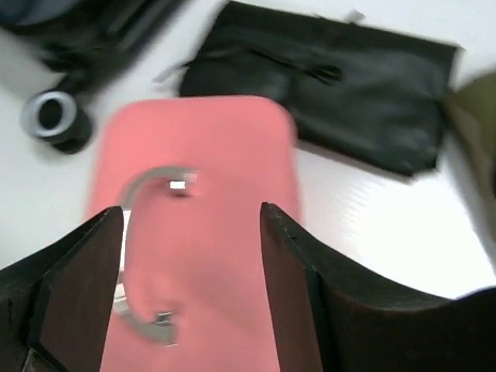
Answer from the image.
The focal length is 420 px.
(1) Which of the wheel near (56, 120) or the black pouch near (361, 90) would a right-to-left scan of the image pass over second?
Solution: The wheel.
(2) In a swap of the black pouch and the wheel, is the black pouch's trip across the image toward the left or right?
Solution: Left.
